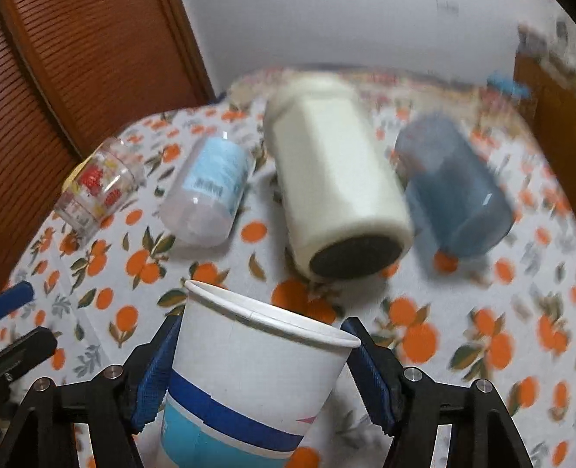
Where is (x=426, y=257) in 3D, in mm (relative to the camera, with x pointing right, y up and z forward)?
(99, -15, 173)

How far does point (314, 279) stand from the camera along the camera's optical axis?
0.517 feet

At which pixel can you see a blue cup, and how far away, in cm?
(452, 187), 14.4 cm

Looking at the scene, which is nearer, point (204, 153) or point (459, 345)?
point (459, 345)

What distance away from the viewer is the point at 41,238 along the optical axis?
0.827 ft

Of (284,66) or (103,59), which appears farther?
(284,66)

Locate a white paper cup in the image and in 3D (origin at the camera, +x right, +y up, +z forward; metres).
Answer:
(244, 400), at (-0.012, -0.051, 0.070)

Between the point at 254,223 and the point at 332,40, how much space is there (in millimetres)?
1979

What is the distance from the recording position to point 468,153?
147mm

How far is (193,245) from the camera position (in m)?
0.206

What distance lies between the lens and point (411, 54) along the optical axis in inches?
57.53

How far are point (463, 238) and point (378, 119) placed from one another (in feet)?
0.677

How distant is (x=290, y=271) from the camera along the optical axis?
0.180 meters

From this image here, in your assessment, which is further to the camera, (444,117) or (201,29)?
(201,29)

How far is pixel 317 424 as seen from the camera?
11.7cm

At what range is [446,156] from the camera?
153 millimetres

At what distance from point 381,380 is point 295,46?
2.160 meters

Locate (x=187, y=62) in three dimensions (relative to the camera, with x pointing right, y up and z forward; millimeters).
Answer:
(-445, 813, 1001)

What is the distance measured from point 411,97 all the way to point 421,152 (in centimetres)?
97.7
